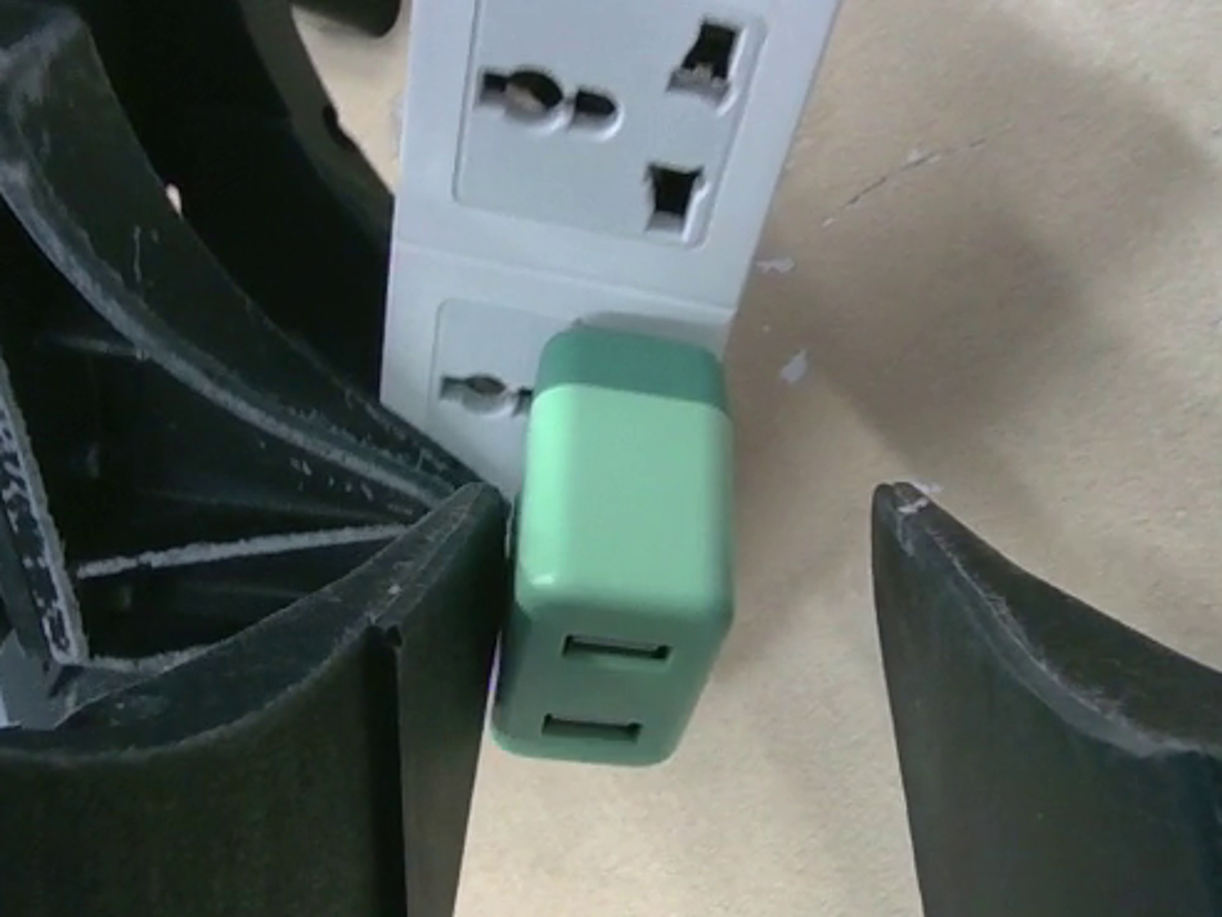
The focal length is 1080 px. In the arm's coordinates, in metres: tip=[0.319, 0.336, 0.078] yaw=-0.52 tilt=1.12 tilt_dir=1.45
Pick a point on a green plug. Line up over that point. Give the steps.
Green plug: pixel (617, 627)
Spot straight below the gripper: (914, 494)
Error right in the picture ~ 0.010 m (as if seen from straight overhead; perspective puts the point's pixel left of the landing spot)
Error up in the picture ~ -0.014 m
Picture right, in the arm's axes = (cos(yaw), sin(yaw)) = (cos(-0.52), sin(-0.52)) = (0.868, -0.497)
Picture up, in the arm's axes = (-sin(yaw), cos(yaw)) = (0.497, 0.868)
Move = error right * picture right + error up * picture up = 0.010 * (0.868, -0.497) + (-0.014) * (0.497, 0.868) = (0.002, -0.017) m
Goal = tip + move = (0.319, 0.336) + (0.002, -0.017) = (0.321, 0.319) m
Distance to move = sqrt(0.002**2 + (-0.017)**2) = 0.017 m
Lined up already (within 0.02 m)? 0.017 < 0.02, so yes
